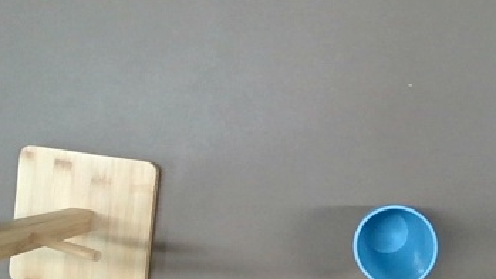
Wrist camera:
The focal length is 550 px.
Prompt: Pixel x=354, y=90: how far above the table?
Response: Its height is 0.0 inches.

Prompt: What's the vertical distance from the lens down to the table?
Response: The camera is at 24.6 inches.

